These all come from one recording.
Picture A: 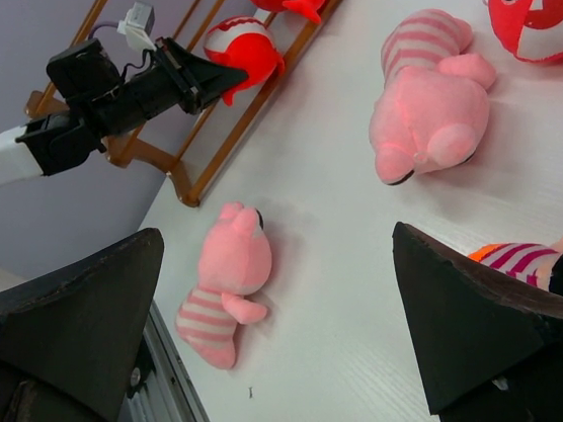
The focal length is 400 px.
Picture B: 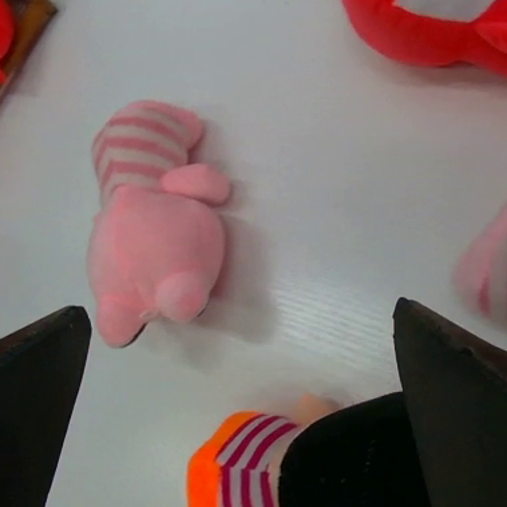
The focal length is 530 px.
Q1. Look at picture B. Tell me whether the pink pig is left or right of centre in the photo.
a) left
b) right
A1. a

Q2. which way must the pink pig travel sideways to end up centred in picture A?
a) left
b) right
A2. a

